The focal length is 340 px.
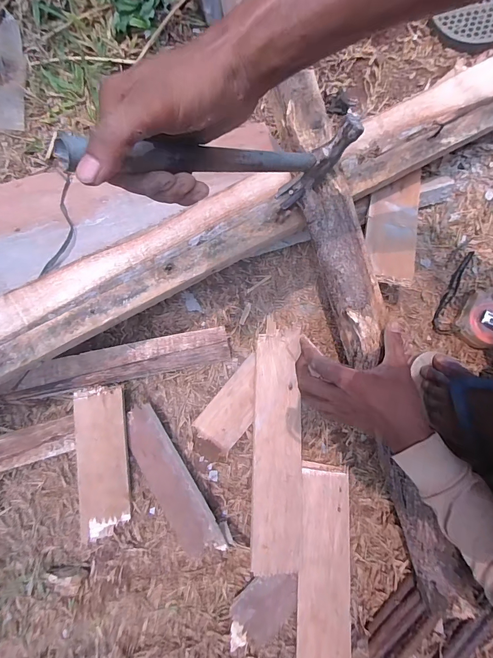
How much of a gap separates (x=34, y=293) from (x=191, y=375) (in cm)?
26.1

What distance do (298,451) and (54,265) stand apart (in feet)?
1.50

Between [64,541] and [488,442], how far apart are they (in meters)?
0.67

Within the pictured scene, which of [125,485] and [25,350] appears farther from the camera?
[125,485]

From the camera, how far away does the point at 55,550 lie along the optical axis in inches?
20.70

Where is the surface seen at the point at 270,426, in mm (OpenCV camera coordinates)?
(38, 150, 519)

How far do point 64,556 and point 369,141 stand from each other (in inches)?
30.54

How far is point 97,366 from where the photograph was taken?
551 millimetres

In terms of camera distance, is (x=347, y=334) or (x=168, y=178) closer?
(x=168, y=178)

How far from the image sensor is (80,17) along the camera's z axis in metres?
0.70

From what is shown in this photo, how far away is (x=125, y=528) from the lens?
0.53m

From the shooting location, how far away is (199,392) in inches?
22.45

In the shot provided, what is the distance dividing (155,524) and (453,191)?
0.76 meters

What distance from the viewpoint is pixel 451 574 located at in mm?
443

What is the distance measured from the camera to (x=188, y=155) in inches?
10.22

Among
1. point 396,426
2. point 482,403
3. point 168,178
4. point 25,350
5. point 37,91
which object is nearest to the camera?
point 168,178

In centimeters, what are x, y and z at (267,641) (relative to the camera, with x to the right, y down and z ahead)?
(3.0, 44.9, 48.5)

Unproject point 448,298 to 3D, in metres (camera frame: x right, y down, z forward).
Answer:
(0.346, -0.052, 0.577)

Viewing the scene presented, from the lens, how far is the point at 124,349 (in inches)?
21.85

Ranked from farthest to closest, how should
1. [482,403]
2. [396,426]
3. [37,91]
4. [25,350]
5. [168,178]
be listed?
[37,91]
[482,403]
[25,350]
[396,426]
[168,178]

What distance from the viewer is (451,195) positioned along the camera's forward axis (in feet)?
2.00

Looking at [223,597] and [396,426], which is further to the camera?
[223,597]

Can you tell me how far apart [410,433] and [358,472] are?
0.685 feet
